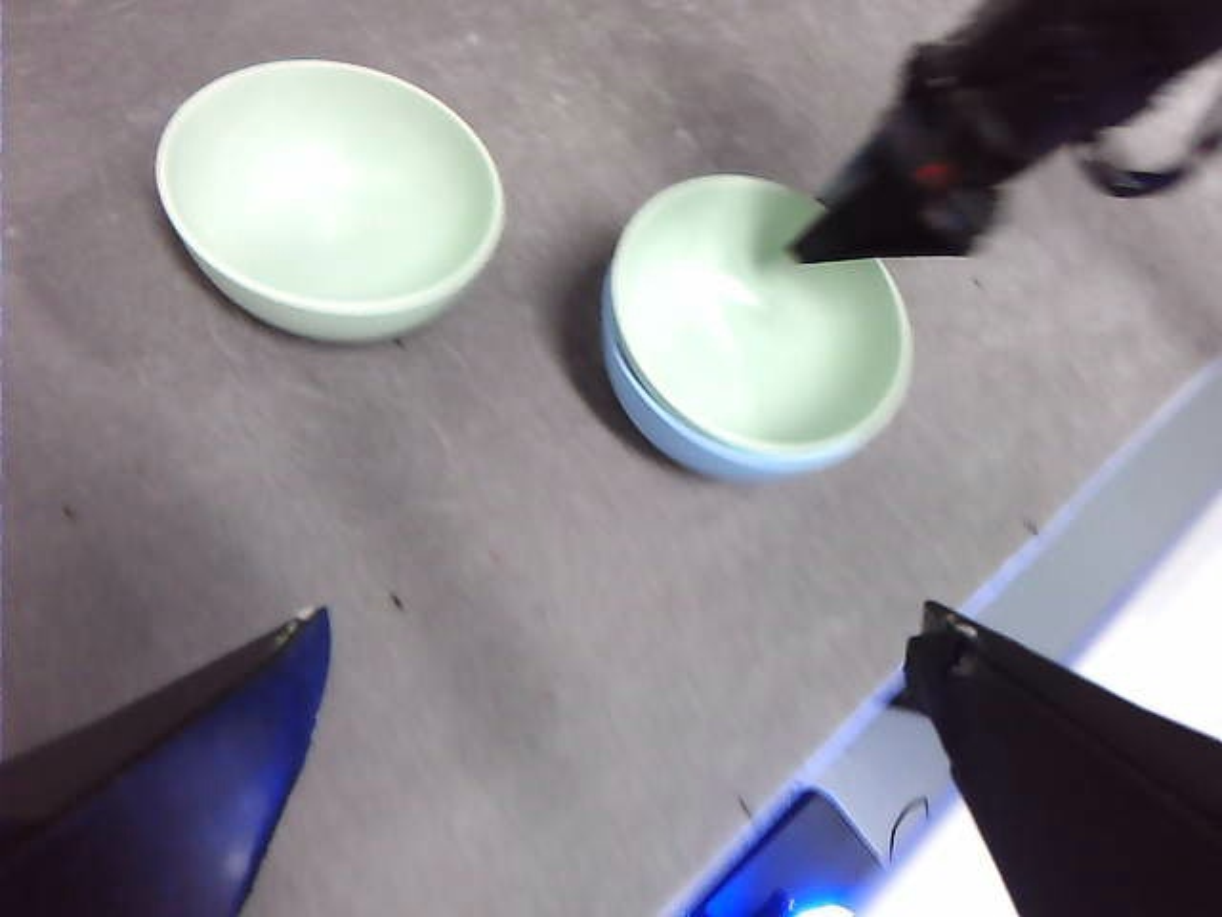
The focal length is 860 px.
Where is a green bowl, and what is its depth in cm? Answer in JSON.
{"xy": [778, 354], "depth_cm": 43.7}
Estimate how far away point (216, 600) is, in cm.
32.8
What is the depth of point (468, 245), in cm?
38.9
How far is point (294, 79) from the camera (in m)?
0.39
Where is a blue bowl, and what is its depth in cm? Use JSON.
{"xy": [690, 447], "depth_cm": 36.8}
